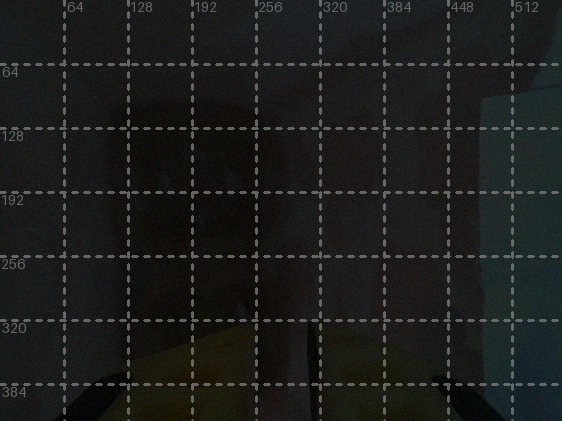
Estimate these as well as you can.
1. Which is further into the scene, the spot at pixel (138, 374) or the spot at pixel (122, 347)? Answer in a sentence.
For the spot at pixel (138, 374) versus the spot at pixel (122, 347), the deeper object is the spot at pixel (122, 347).
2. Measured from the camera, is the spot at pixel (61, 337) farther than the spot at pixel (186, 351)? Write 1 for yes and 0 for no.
1
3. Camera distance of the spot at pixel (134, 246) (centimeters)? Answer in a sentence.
From the lens, the spot at pixel (134, 246) is about 26.5 centimeters away.
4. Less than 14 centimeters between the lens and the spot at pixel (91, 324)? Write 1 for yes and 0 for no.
0
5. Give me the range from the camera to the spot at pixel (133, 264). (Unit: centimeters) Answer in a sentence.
In camera coordinates, the spot at pixel (133, 264) has a depth of 26.6 centimeters.
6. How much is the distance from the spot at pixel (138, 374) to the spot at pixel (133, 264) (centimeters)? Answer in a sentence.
distance from the spot at pixel (138, 374) to the spot at pixel (133, 264) is roughly 21.9 centimeters
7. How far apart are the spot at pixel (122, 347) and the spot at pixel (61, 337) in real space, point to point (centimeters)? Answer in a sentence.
Measured point to point, the spot at pixel (122, 347) and the spot at pixel (61, 337) are 4.3 centimeters apart.
